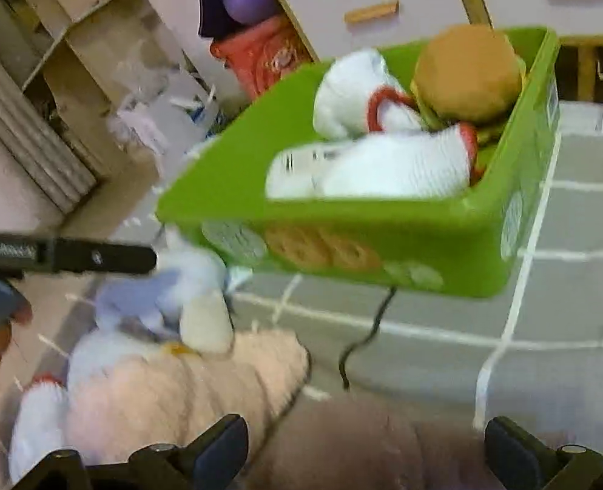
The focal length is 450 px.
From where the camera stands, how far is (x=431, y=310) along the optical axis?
0.22 meters

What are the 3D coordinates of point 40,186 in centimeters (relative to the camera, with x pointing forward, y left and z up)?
(199.2, 131.2, 33.9)

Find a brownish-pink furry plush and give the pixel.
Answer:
(356,479)

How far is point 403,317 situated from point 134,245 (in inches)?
6.32

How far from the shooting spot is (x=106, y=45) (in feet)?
4.85

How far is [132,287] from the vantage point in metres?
0.28

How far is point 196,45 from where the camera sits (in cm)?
155.3

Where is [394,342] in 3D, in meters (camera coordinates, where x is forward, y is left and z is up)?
(0.218, -0.046, -0.048)

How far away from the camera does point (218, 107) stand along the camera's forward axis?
1604mm

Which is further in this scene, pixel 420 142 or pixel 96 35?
pixel 96 35

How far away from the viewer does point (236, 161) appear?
38.4cm

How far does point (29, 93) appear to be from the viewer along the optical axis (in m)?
1.90

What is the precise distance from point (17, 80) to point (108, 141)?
2.179 feet

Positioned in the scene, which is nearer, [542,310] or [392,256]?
[542,310]

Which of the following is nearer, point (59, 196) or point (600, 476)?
point (600, 476)

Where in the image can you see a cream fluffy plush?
(191, 387)

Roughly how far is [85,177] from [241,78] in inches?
52.85

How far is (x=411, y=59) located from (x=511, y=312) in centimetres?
23.8

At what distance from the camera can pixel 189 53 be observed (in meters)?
1.61
